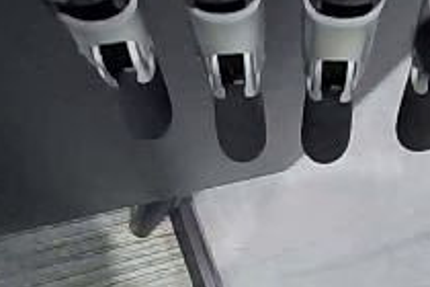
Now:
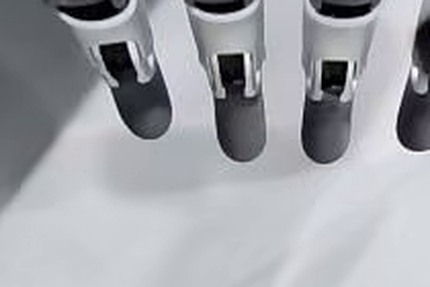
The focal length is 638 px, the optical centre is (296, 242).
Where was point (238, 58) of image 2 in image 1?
on the gripper
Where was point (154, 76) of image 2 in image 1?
on the gripper
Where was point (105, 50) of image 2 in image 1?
on the gripper
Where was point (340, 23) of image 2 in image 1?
on the gripper
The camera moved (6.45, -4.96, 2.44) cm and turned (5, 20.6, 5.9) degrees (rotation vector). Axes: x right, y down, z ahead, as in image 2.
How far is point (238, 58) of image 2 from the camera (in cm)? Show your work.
In image 1: it moves with the camera, so can't triangulate
Depth by eye ≈ 15.5 cm
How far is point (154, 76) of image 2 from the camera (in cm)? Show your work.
In image 1: it moves with the camera, so can't triangulate
Depth by eye ≈ 14.5 cm
